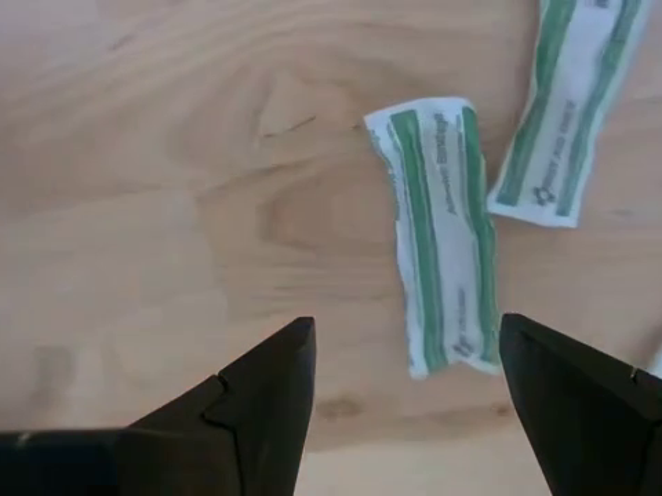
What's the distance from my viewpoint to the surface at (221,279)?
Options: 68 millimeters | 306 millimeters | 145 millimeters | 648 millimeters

145 millimeters

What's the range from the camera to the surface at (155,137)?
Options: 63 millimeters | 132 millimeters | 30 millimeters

132 millimeters

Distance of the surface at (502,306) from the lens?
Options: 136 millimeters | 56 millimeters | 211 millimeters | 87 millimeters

136 millimeters

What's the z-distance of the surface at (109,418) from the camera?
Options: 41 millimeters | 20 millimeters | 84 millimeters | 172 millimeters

172 millimeters

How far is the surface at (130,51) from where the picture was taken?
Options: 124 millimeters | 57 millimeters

124 millimeters

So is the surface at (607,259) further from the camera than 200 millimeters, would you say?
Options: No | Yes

No

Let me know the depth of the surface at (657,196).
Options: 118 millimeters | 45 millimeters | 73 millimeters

118 millimeters

